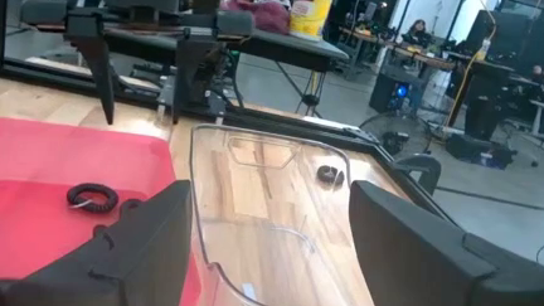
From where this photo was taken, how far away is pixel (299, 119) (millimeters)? 906 millimetres.
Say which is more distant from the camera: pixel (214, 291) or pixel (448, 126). Pixel (448, 126).
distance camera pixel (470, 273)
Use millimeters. 65 millimetres.
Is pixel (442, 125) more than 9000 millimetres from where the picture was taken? No.
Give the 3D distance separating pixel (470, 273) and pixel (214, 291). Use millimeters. 322 millimetres.
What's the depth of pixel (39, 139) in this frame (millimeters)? 403 millimetres.
